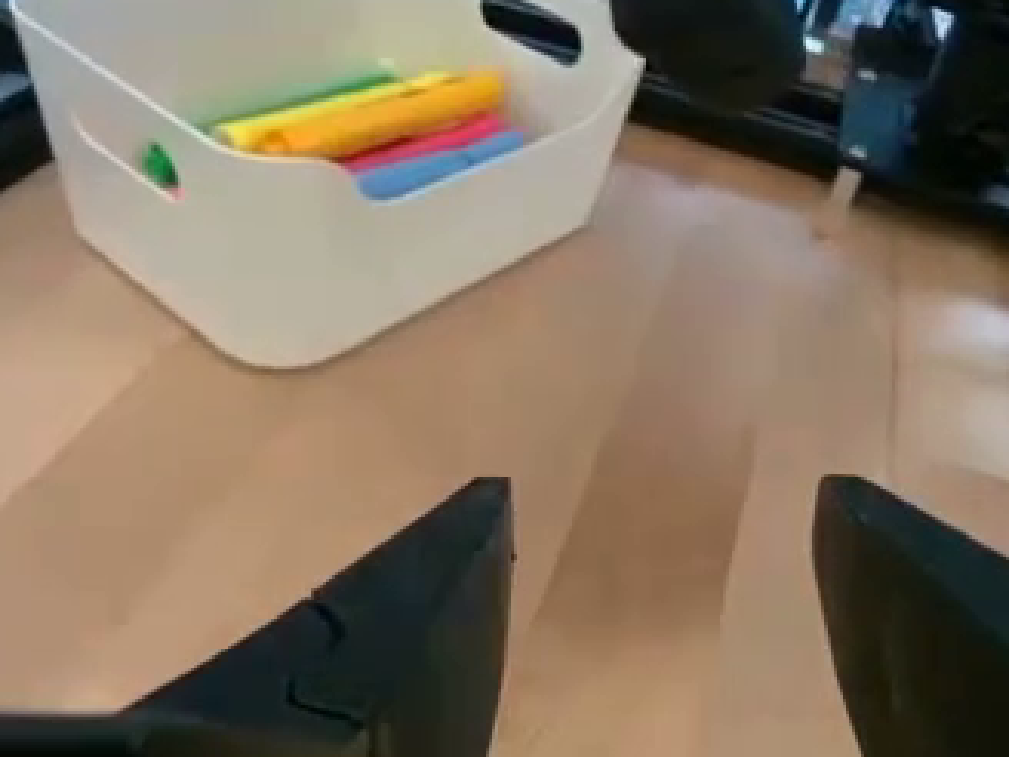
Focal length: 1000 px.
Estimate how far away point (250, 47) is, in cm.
38.9
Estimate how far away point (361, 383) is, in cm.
32.1
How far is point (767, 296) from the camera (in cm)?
40.7
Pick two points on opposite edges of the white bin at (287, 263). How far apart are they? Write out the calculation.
Real span ~ 19.9 cm
Edge pixels: (65, 189), (628, 104)
Span in pixels = sqrt((628 - 65)**2 + (189 - 104)**2) = 569 px
